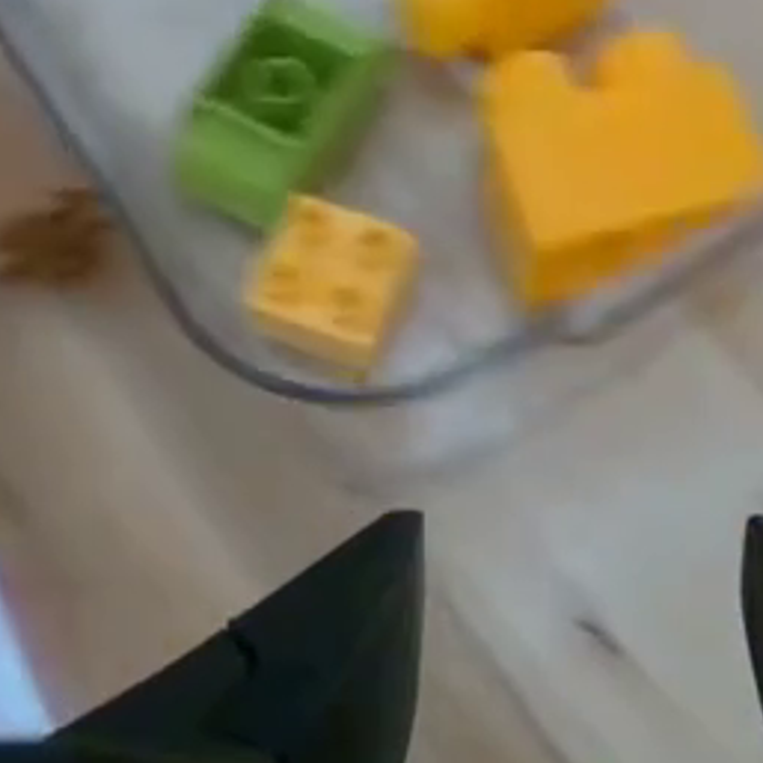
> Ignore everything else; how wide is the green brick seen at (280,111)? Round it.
4 centimetres
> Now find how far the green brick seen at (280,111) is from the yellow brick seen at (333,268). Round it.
4 centimetres
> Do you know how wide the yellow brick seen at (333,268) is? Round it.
4 centimetres
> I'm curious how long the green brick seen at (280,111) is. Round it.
6 centimetres
